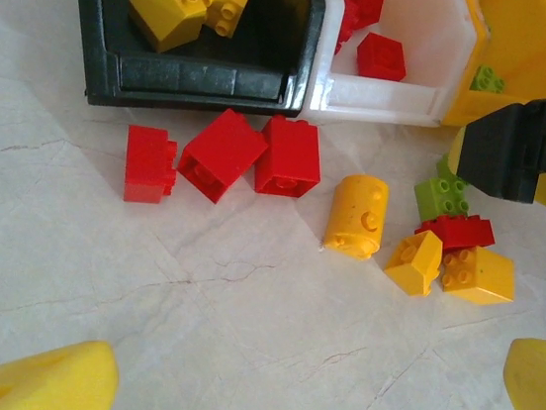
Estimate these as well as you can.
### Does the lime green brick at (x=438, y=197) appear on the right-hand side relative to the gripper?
Yes

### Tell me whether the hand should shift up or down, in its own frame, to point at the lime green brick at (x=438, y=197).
Down

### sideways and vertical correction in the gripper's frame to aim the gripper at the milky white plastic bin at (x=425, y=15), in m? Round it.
0.09 meters to the right, 0.08 meters up

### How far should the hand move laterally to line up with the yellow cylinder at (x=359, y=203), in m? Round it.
0.03 meters to the right

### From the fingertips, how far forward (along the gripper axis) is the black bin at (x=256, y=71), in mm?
Approximately 169 millimeters

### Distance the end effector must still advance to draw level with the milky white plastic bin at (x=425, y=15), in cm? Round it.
Approximately 26 centimeters

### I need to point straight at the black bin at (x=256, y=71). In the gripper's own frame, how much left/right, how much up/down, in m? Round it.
0.03 meters to the left, 0.05 meters up

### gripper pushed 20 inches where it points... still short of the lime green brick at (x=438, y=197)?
No

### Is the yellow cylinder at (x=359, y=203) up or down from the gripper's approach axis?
Down

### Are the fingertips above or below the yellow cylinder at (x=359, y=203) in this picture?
Below

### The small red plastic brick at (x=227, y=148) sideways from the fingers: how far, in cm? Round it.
4 centimeters to the left

